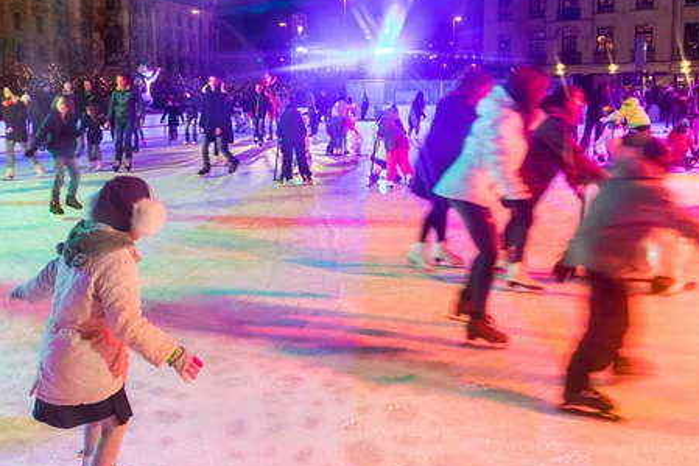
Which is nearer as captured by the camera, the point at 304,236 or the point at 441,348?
the point at 441,348

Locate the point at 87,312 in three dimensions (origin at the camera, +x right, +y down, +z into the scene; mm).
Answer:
(-815, 247, 2773)

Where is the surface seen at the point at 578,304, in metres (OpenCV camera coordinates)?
(1.65, 0.52, 6.55)

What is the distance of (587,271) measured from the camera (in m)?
4.20

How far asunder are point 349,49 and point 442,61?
45.1 ft

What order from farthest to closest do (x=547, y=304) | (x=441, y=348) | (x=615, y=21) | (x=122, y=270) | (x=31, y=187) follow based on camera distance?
(x=615, y=21) → (x=31, y=187) → (x=547, y=304) → (x=441, y=348) → (x=122, y=270)

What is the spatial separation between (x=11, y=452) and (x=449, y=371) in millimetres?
2308

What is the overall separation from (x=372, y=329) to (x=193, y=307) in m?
1.38

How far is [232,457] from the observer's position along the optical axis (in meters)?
3.66

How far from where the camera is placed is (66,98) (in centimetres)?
1113

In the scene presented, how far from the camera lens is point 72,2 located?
7725cm

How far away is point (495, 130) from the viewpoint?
5407mm

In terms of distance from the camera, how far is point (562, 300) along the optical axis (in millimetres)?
6707

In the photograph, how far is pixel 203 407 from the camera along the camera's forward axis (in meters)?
4.30

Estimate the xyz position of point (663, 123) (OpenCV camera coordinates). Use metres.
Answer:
(12.44, -4.30, 36.31)

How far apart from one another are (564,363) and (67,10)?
7808cm

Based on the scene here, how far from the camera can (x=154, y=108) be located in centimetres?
4316

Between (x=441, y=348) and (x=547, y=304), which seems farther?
(x=547, y=304)

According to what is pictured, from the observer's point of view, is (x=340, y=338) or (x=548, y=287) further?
(x=548, y=287)

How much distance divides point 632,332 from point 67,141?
7.61 metres

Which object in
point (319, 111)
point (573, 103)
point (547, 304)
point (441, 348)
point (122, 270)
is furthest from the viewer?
point (319, 111)

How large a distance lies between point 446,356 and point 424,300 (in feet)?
4.67

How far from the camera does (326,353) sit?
5.28 meters
